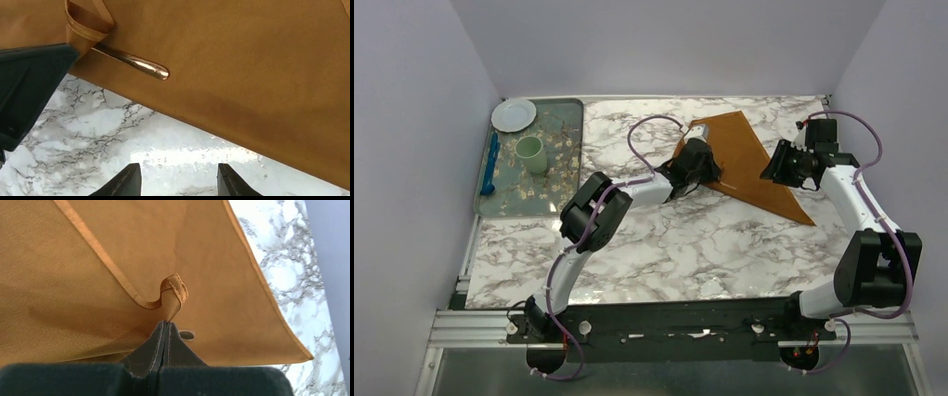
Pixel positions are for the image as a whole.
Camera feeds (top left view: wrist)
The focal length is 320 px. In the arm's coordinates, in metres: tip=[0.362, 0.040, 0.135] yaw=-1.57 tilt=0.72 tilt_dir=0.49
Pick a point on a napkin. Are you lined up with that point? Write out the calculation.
Napkin: at (254, 39)
Where the gripper would land, going straight down: (238, 120)
Gap right in the picture: about 0.010 m
Gap up in the picture: about 0.062 m
Picture right, in the arm's axes = (cos(yaw), sin(yaw)) = (cos(-1.57), sin(-1.57)) = (0.001, -1.000)
Picture up, in the arm's axes = (-sin(yaw), cos(yaw)) = (1.000, 0.001)
Move = gap right * picture right + gap up * picture up = 0.010 * (0.001, -1.000) + 0.062 * (1.000, 0.001) = (0.062, -0.010) m
Target = tip + move = (0.362, 0.040) + (0.062, -0.010) = (0.424, 0.030) m
Length of the move = sqrt(0.062^2 + (-0.010)^2) = 0.063 m
Lined up (within 0.02 m)? 0.063 >= 0.02, so no
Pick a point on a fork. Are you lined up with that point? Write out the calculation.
Fork: at (135, 63)
Where the gripper would land, going straight down: (238, 120)
Gap right in the picture: about -0.093 m
Gap up in the picture: about 0.045 m
Picture right, in the arm's axes = (cos(yaw), sin(yaw)) = (cos(-1.57), sin(-1.57)) = (0.001, -1.000)
Picture up, in the arm's axes = (-sin(yaw), cos(yaw)) = (1.000, 0.001)
Move = gap right * picture right + gap up * picture up = -0.093 * (0.001, -1.000) + 0.045 * (1.000, 0.001) = (0.045, 0.093) m
Target = tip + move = (0.362, 0.040) + (0.045, 0.093) = (0.407, 0.133) m
Length of the move = sqrt(0.045^2 + 0.093^2) = 0.103 m
Lined up (within 0.02 m)? 0.103 >= 0.02, so no
